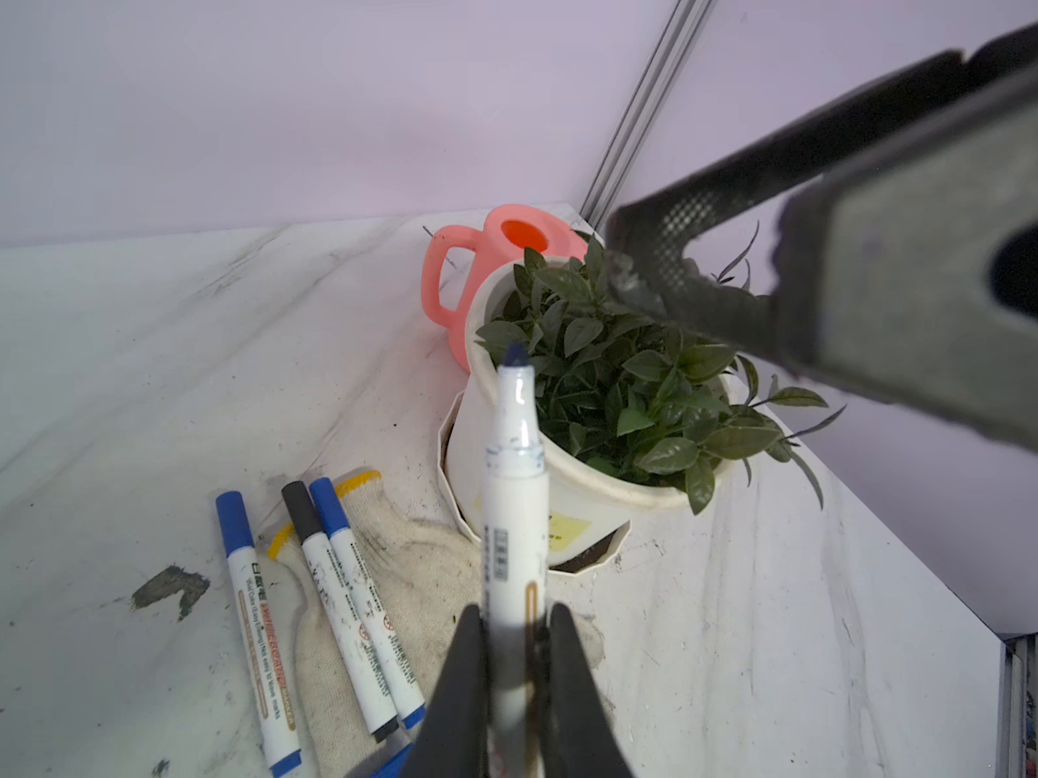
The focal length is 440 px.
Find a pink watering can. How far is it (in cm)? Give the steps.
Pixel: (519, 228)
Edges: (432, 320), (543, 212)
Apparent size = sqrt((543 - 432)^2 + (320 - 212)^2) = 155 px
True size: about 12.9 cm
Depth = focal length * true size / apparent size = 440 * 12.9 / 155 = 36.6 cm
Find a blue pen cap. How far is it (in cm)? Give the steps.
Pixel: (233, 520)
Edges: (227, 492), (239, 548)
Apparent size = sqrt((239 - 227)^2 + (548 - 492)^2) = 57 px
True size: about 3.2 cm
Depth = focal length * true size / apparent size = 440 * 3.2 / 57 = 24.7 cm
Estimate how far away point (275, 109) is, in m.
0.352
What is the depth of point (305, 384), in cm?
33.2
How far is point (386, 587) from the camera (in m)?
0.260
